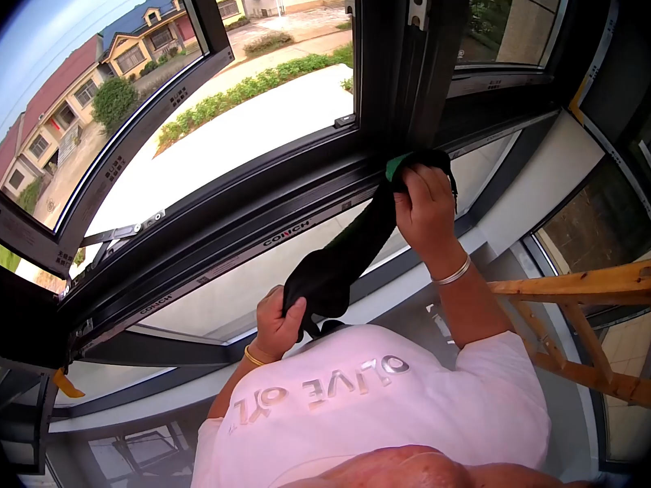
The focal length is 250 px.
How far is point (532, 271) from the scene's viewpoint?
40.28 inches

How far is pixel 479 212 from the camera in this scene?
1.051 m

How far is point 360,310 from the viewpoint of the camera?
1.063 m

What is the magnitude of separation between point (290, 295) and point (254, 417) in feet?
0.546

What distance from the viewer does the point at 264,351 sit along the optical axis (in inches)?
13.43

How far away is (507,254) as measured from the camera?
3.715 feet

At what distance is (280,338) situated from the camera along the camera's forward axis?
32.9cm

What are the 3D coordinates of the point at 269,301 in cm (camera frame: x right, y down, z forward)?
(-7.7, 7.9, 33.2)

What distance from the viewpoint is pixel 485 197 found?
96.7cm

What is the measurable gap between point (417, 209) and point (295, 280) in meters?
0.180

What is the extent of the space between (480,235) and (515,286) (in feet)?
1.795

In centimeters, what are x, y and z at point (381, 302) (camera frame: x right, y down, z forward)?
(25.2, 26.0, 107.5)

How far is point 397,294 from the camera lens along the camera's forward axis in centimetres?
108.4

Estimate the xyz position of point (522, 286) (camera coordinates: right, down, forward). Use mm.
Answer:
(621, 132, 596)

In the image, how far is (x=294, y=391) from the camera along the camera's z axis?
243 mm
